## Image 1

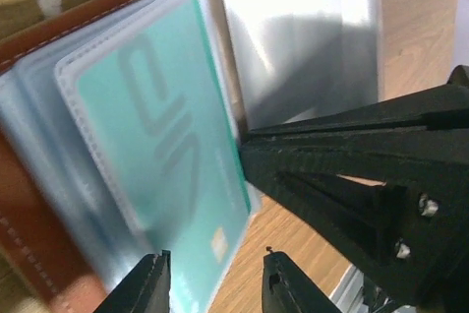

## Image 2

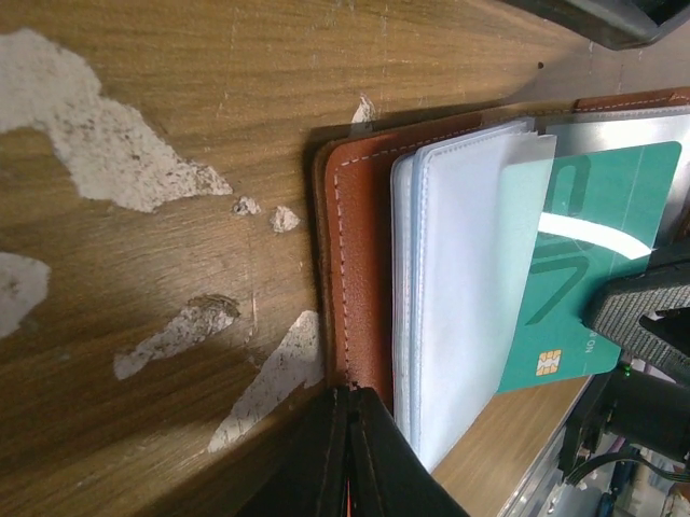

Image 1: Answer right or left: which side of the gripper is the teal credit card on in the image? Left
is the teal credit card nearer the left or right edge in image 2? Right
